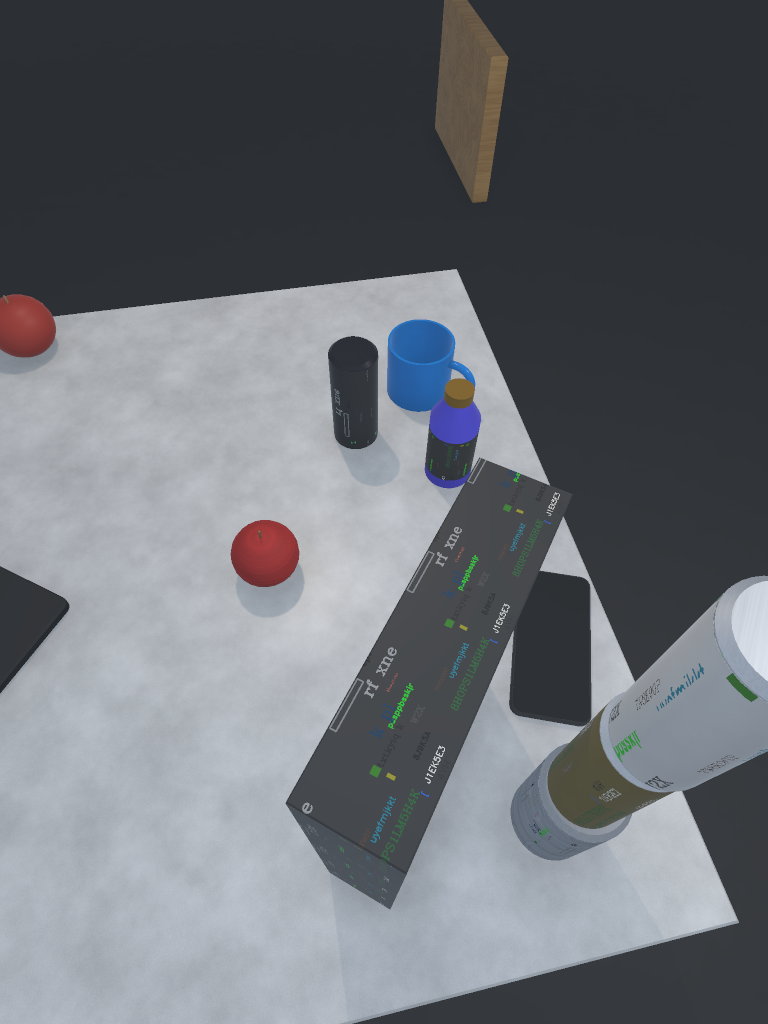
distance camera the can located at (700, 697)
Measure in cm. Roughly is fine.
Answer: 24
How far is point (6, 633) from the can located at (700, 697) (cm)? Roughly is fine.
Answer: 62
Give me the depth of the mug located at (421, 378). Measure in cm. Roughly is fine.
Answer: 76
The phone located at (553, 652) to point (51, 185), how far (cm)? Roughly is fine.
Answer: 251
